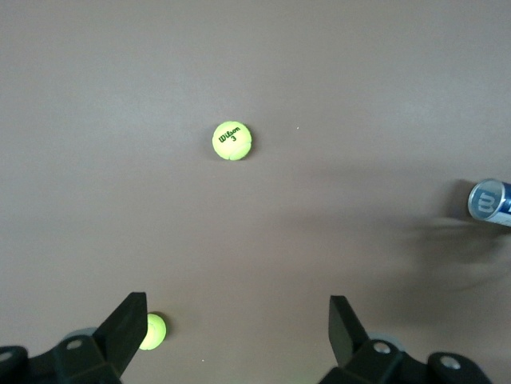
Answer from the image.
Prompt: How far across, left or right, is the ball seen at column 231, row 136 from the jaws?
(a) right: 0.035 metres
(b) left: 0.035 metres
Response: (b)

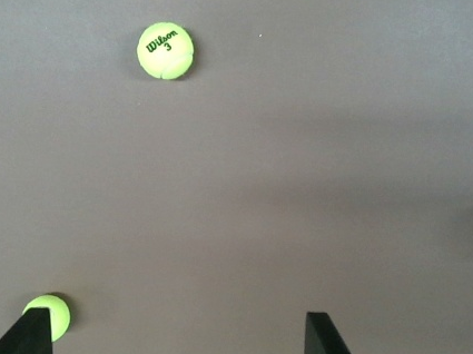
Prompt: How far across, left or right, is the ball seen at column 164, row 51 from the jaws?
(a) right: 0.040 metres
(b) left: 0.040 metres
Response: (b)

